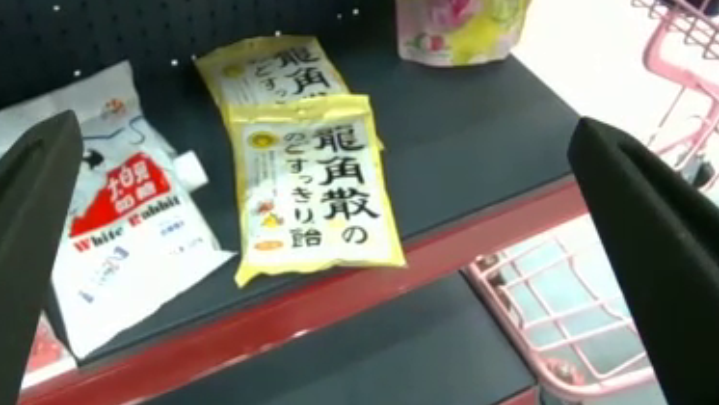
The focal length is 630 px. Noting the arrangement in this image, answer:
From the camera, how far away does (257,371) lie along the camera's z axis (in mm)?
843

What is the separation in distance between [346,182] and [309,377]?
1.322ft

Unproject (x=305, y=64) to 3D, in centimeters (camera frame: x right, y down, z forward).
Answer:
(-5.5, -13.9, 63.3)

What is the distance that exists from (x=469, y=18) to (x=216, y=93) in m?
0.264

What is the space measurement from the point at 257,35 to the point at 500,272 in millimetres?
610

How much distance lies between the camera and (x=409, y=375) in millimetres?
869

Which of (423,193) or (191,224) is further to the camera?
(423,193)

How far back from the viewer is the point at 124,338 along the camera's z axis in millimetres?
449

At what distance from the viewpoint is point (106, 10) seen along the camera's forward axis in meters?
0.559

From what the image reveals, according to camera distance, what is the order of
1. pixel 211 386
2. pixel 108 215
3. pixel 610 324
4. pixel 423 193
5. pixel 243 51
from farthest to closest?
pixel 610 324 → pixel 211 386 → pixel 243 51 → pixel 423 193 → pixel 108 215

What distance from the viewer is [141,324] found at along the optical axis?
0.456 metres

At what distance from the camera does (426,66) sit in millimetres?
677

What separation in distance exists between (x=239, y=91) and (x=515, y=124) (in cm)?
27.0

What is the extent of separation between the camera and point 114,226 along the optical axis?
468 mm

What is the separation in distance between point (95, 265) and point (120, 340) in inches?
2.29

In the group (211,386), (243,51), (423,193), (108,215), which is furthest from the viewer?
(211,386)

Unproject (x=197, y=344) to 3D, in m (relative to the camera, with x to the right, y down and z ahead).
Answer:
(-0.121, 0.106, 0.468)

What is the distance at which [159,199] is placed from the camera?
1.593ft

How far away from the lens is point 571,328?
3.532 ft

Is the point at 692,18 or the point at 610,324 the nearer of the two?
the point at 692,18

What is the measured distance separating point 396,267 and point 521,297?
2.124 feet

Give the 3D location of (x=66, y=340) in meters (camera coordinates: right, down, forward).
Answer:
(-0.212, 0.101, 0.441)

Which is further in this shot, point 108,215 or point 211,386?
point 211,386
